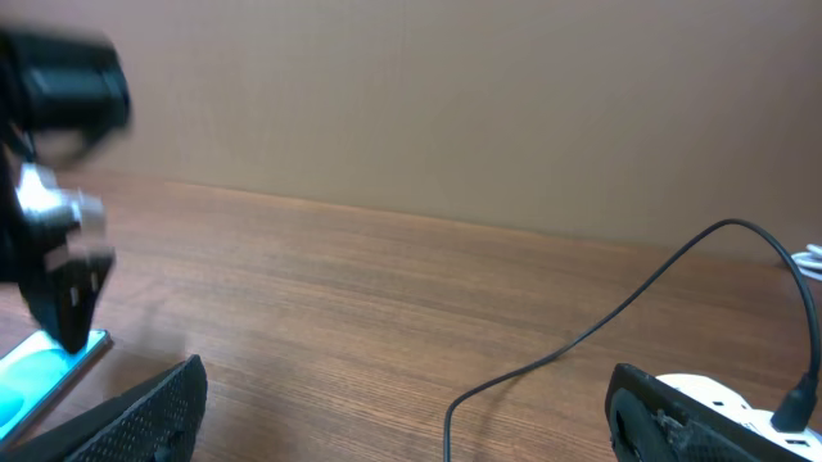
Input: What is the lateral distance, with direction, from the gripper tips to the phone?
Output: left by 28.9 cm
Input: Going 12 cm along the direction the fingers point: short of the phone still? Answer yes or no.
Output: yes
